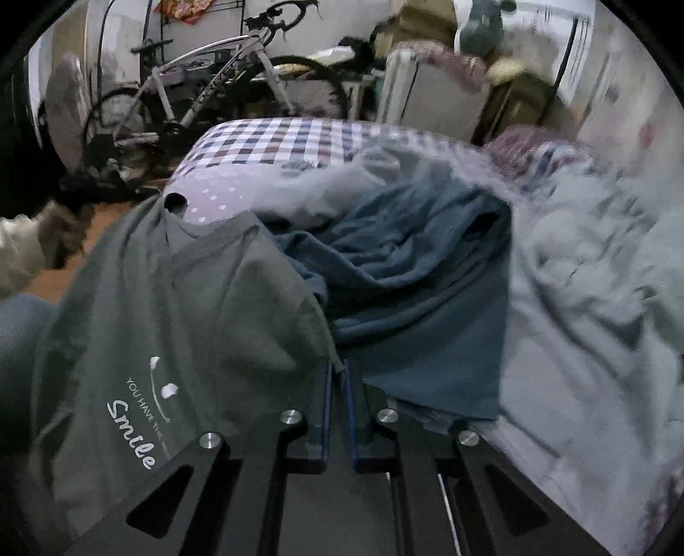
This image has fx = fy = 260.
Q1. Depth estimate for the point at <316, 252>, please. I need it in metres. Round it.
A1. Approx. 0.19 metres

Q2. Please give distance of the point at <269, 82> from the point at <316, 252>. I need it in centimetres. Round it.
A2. Approx. 126 centimetres

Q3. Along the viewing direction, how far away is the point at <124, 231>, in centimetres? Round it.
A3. Approx. 23 centimetres

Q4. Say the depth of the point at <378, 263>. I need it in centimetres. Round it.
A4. Approx. 20 centimetres

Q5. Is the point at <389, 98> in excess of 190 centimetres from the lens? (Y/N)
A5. N

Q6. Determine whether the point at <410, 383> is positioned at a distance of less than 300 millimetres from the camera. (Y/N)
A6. Y

